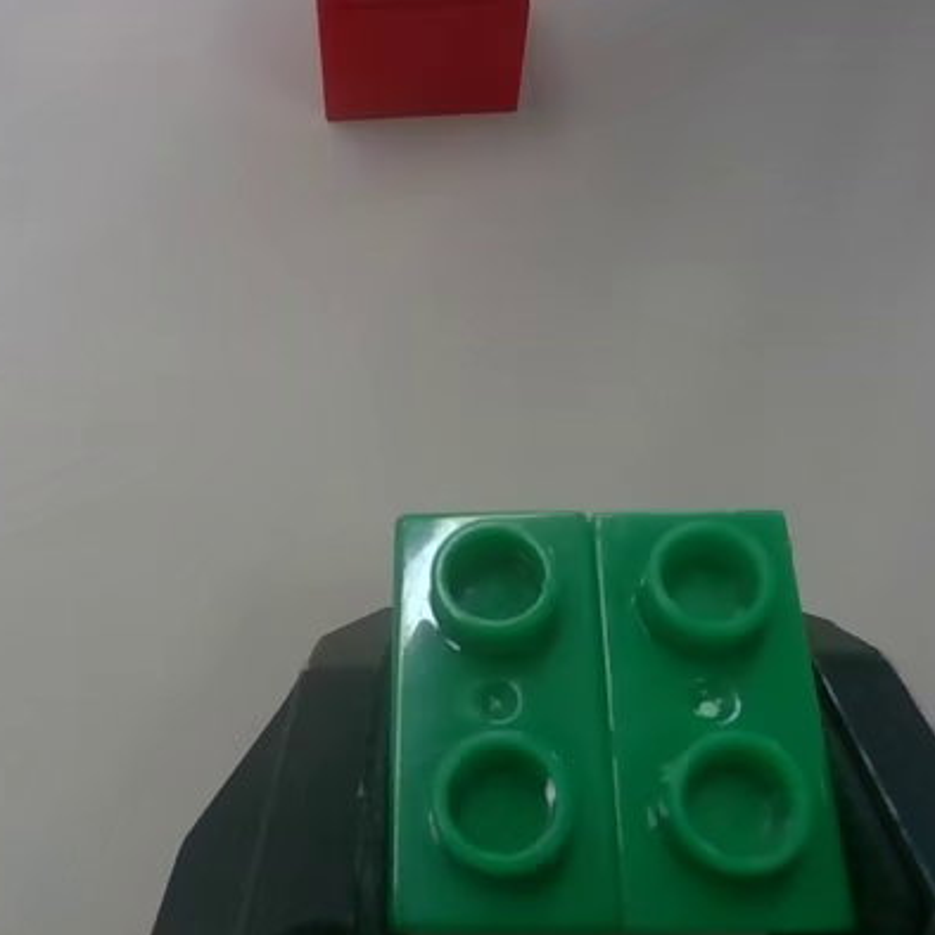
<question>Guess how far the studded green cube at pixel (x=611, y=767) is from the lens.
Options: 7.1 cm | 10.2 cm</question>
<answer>7.1 cm</answer>
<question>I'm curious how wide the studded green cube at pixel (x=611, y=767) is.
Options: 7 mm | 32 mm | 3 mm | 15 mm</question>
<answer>32 mm</answer>
